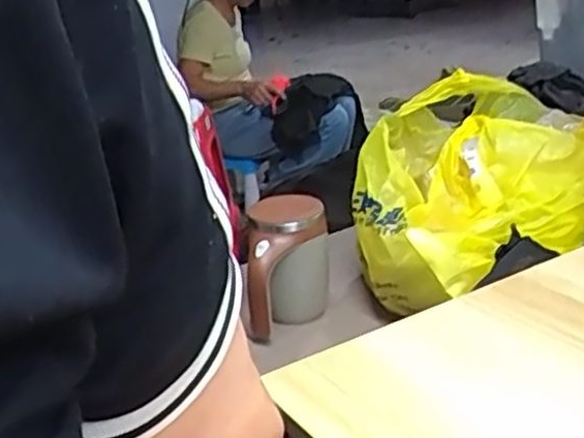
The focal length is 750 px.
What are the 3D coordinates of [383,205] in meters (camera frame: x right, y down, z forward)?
(0.101, -0.015, 0.828)

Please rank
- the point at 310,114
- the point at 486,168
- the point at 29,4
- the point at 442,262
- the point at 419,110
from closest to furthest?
1. the point at 29,4
2. the point at 442,262
3. the point at 486,168
4. the point at 419,110
5. the point at 310,114

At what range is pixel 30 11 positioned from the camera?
163 mm

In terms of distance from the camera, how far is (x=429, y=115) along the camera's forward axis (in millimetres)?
997

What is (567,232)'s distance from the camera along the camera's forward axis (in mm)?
815

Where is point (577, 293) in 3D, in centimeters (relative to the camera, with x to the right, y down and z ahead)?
(20.0, 5.3, 52.4)

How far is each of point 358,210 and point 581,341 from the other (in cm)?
45.3

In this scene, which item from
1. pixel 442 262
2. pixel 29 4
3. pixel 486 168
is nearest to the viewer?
pixel 29 4

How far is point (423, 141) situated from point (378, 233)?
23.0 cm

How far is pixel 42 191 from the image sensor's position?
16.4 centimetres

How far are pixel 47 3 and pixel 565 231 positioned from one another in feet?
2.44

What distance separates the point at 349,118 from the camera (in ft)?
8.12

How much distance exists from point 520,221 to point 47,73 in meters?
0.72

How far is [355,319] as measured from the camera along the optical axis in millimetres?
922

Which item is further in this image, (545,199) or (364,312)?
(364,312)

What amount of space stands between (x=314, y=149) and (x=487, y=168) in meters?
1.64

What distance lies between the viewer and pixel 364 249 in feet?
2.81

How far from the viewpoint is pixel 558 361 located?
1.517ft

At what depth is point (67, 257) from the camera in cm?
16.4

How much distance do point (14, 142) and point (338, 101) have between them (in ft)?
7.80

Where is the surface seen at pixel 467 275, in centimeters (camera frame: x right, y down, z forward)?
(17.6, 5.6, 75.0)

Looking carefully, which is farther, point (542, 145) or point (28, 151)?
point (542, 145)

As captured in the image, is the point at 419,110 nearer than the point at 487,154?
No
